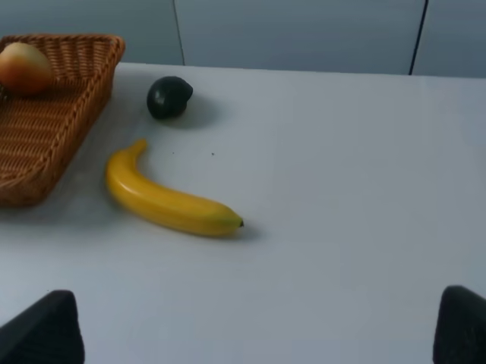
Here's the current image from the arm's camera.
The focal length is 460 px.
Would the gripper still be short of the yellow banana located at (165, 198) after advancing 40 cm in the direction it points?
No
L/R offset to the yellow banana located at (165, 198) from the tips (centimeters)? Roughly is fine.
It's 7 cm left.
